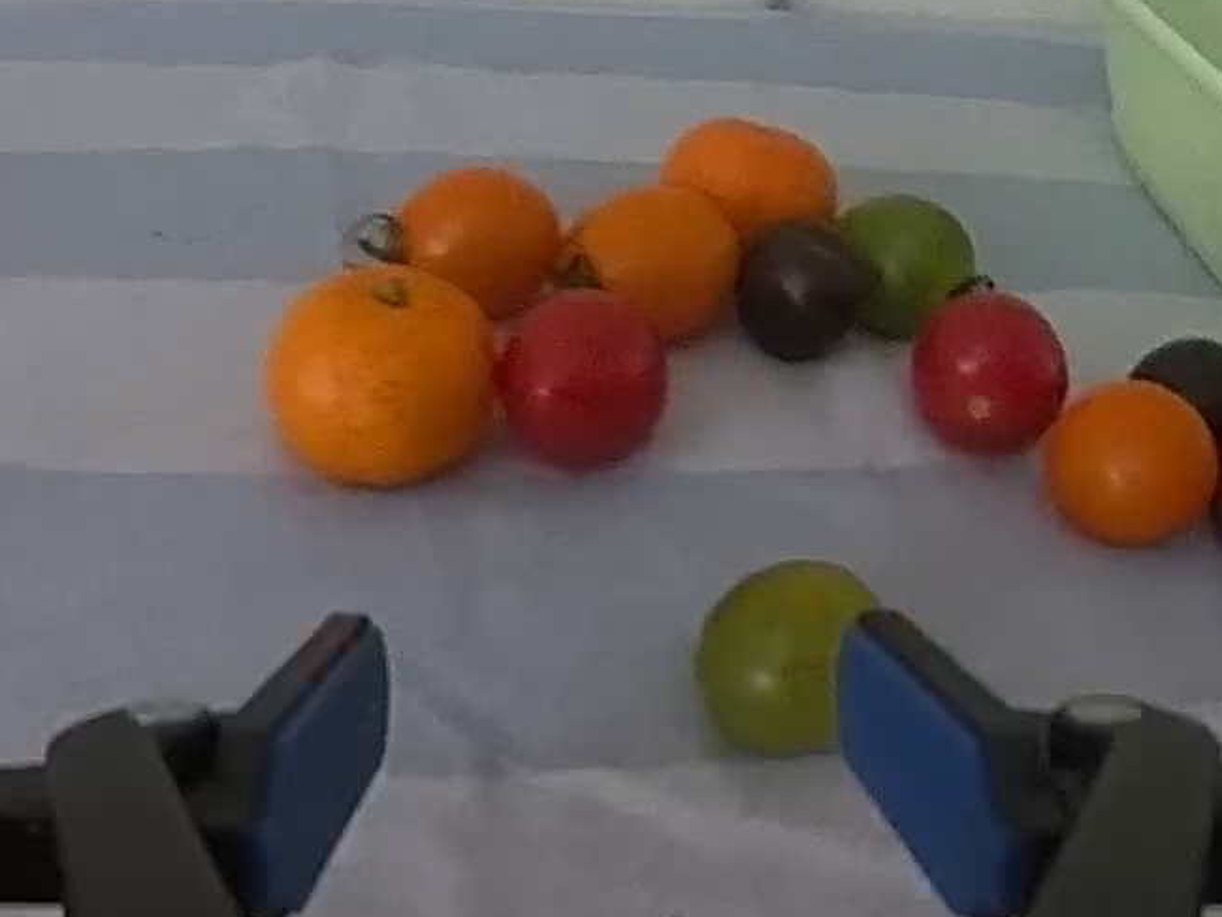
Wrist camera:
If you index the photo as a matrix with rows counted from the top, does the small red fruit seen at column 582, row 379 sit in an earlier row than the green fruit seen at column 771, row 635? Yes.
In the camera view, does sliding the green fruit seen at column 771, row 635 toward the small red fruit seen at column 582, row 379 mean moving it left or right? Left.
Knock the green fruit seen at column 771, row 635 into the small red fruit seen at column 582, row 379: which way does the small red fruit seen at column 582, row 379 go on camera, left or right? Left.
